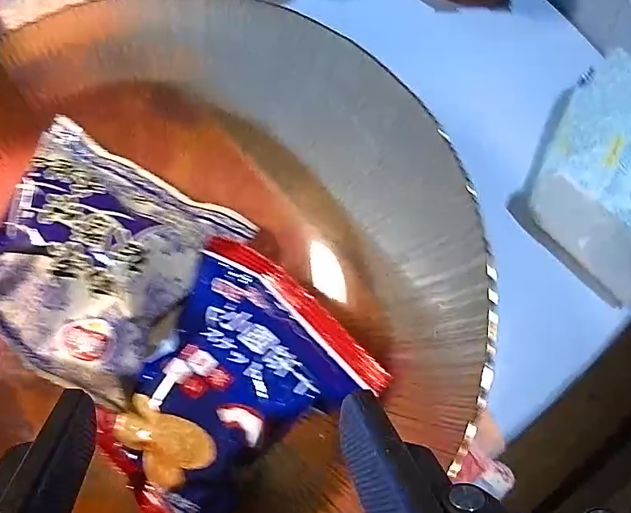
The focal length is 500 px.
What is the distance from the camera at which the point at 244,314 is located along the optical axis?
0.625 ft

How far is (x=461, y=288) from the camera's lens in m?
0.174

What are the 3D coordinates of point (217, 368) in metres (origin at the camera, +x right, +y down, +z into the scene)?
(-0.035, 0.041, 0.176)

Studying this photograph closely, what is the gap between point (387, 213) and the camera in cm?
20.3

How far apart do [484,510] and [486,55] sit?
30.6cm

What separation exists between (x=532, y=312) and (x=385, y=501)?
20.0 cm

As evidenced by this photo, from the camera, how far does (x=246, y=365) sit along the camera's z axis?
0.577 feet

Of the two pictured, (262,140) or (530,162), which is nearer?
(262,140)

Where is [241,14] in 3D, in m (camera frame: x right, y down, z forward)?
(-0.029, -0.107, 0.200)

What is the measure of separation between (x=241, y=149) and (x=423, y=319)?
12.6 centimetres

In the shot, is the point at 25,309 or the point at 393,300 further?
the point at 393,300

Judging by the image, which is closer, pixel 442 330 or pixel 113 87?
pixel 442 330

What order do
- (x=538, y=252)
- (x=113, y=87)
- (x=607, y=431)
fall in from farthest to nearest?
1. (x=607, y=431)
2. (x=538, y=252)
3. (x=113, y=87)

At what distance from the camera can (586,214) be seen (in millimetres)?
232

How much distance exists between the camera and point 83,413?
0.324 feet

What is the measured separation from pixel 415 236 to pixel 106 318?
0.124m

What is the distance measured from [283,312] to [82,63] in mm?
155

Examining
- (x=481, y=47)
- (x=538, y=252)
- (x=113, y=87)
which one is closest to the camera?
(x=113, y=87)

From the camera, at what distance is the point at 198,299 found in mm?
200

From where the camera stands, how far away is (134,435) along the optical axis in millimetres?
171

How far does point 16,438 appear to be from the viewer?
192mm

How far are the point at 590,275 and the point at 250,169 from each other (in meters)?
0.204

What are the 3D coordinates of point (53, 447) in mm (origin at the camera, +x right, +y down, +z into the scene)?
(-49, 38, 81)
